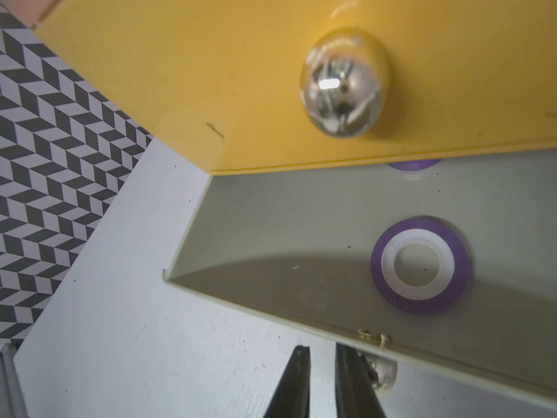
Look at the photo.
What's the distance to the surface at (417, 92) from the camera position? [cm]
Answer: 5.7 centimeters
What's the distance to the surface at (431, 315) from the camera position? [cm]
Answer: 12.2 centimeters
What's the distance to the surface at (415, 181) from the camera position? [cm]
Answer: 15.3 centimeters
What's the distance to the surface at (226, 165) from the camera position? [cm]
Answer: 12.3 centimeters
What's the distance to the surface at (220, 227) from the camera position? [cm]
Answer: 15.4 centimeters
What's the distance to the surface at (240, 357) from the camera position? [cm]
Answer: 19.2 centimeters
